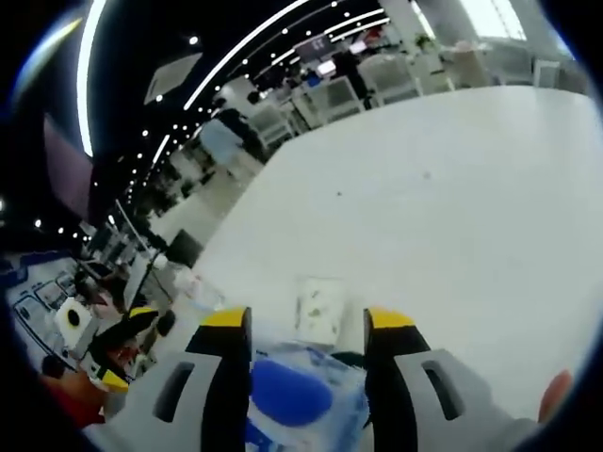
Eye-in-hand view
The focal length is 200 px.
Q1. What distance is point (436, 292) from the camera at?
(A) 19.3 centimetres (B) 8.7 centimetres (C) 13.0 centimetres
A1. A

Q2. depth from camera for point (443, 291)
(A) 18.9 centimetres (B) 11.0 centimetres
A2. A

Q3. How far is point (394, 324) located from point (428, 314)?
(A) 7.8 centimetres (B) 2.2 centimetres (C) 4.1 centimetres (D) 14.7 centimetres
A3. D

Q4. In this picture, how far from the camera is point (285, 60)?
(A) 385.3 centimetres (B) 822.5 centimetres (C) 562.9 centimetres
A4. A

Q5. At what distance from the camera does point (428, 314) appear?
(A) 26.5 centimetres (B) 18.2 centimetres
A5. B

